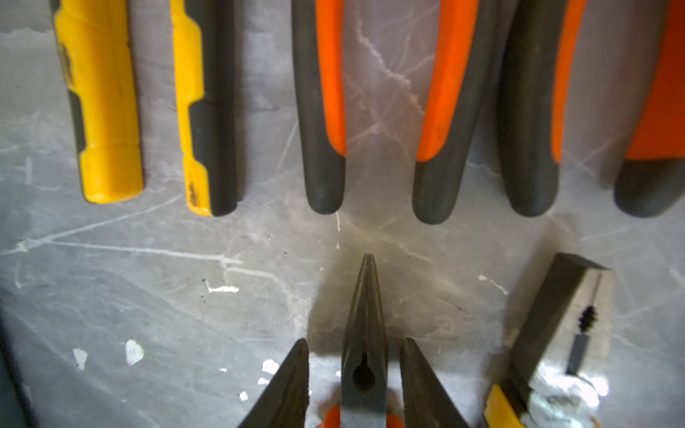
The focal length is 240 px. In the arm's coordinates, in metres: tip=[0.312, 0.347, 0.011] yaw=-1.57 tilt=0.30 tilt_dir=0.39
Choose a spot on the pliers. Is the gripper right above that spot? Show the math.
Pliers: pixel (465, 51)
Where the gripper would land: (351, 352)
Gap right in the image ≈ 0.030 m
Gap up in the image ≈ 0.094 m
Image right, in the arm's axes = (cos(yaw), sin(yaw)) = (cos(-1.57), sin(-1.57)) = (0.001, -1.000)
Image up, in the arm's axes = (-sin(yaw), cos(yaw)) = (1.000, 0.001)
Move = gap right × image right + gap up × image up = 0.030 × (0.001, -1.000) + 0.094 × (1.000, 0.001) = (0.094, -0.030) m
Target = tip + move = (0.312, 0.347) + (0.094, -0.030) = (0.406, 0.317) m
Distance to move = √(0.094² + (-0.030)²) = 0.099 m
Lined up (within 0.02 m)? 0.099 ≥ 0.02, so no
